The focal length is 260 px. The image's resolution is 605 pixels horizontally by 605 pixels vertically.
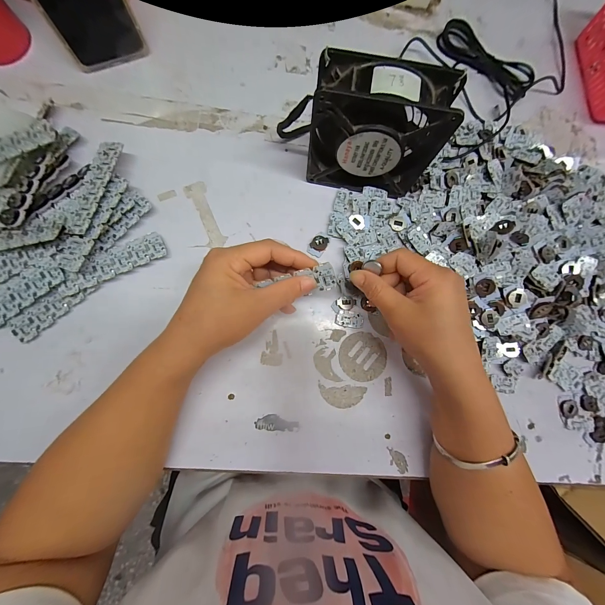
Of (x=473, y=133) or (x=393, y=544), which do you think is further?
(x=473, y=133)

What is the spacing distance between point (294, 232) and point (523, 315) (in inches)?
10.38

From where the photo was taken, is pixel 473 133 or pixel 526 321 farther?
pixel 473 133

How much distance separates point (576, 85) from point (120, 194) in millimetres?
616

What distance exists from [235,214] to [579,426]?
465mm

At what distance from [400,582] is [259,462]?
14.7 centimetres

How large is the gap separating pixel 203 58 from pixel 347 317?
0.364 meters

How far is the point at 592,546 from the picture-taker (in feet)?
0.841

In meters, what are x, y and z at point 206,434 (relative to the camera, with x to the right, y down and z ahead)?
(-0.099, 0.137, 0.267)

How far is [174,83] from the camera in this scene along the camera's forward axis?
1.018 feet

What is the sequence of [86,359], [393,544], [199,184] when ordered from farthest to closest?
1. [199,184]
2. [86,359]
3. [393,544]

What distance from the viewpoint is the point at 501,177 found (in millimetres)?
311

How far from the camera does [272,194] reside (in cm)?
30.9

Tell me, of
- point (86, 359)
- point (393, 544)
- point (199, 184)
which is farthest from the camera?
point (199, 184)

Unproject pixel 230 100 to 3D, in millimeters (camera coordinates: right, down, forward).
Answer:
(-88, -248, 318)

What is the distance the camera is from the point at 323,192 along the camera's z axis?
12.22 inches

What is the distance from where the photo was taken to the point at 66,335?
0.873ft

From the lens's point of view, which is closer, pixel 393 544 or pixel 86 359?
pixel 393 544

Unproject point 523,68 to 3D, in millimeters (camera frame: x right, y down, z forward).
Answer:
(297, -316, 348)

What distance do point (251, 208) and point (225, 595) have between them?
1.070ft

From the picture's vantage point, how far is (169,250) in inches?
11.19

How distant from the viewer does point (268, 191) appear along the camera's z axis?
0.309 meters

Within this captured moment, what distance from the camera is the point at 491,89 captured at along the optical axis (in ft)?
1.144
